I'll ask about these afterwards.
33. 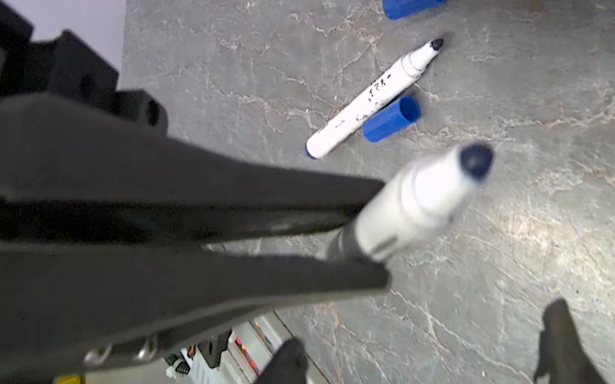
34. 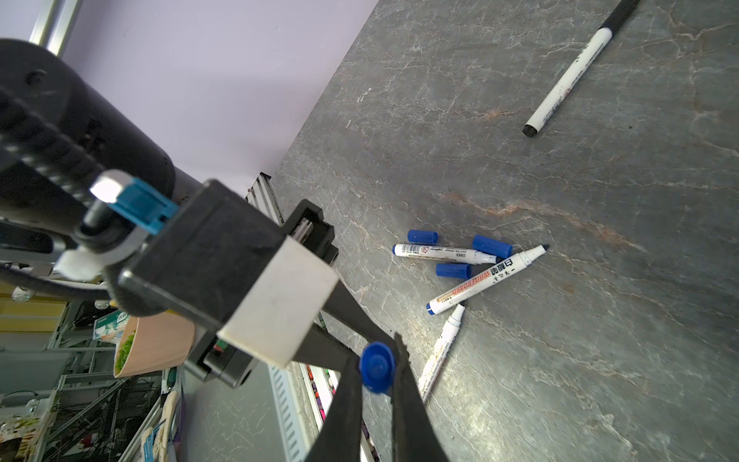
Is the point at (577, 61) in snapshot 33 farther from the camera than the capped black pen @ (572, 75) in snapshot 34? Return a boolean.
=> false
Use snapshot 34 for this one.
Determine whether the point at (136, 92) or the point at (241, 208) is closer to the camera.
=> the point at (241, 208)
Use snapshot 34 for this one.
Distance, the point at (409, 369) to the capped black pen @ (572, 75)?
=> 294 mm
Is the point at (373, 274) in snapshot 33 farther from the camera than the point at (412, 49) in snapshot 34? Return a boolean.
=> false
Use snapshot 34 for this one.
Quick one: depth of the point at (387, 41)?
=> 483 mm
